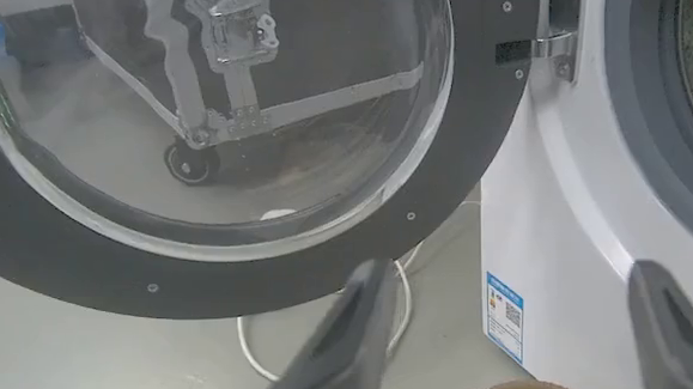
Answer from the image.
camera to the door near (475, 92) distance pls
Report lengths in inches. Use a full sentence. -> The door near (475, 92) sits 18.8 in from the camera.
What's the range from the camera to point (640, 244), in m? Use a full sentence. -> Point (640, 244) has a depth from the camera of 0.483 m.
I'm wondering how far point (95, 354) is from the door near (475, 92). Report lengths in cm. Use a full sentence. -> Between the door near (475, 92) and point (95, 354), the distance is 71.3 cm.
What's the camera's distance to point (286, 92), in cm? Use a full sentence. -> Point (286, 92) sits 41.9 cm from the camera.
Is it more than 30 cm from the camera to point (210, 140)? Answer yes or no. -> yes
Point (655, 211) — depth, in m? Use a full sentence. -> Point (655, 211) sits 0.460 m from the camera.
